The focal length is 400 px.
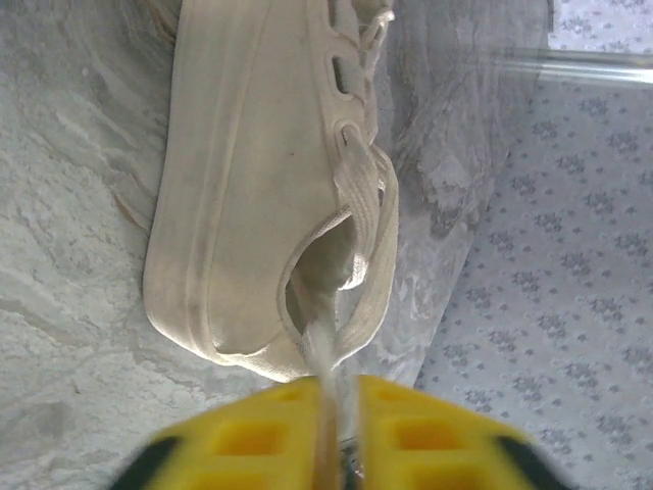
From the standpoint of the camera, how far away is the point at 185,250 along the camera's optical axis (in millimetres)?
179

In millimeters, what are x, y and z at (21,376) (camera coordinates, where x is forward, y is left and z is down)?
(166, 130, 55)

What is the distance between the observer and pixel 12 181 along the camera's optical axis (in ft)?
0.47

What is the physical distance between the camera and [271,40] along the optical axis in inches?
6.33

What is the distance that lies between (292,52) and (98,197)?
10.2 centimetres

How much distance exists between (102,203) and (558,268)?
0.73 m

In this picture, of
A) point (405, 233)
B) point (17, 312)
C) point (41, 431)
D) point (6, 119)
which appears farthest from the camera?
point (405, 233)

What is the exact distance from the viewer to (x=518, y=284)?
0.72m

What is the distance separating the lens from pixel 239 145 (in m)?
0.17

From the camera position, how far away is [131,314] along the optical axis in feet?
0.65

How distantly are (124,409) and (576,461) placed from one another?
69.4cm

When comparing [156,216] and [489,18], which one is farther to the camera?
[489,18]

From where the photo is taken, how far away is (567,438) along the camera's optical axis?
2.091 ft

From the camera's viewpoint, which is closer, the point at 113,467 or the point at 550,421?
the point at 113,467

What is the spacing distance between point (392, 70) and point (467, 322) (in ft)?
1.81

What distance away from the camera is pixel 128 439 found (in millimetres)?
223

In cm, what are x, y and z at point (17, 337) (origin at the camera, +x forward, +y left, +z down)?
(16.0, 12.7, 3.7)
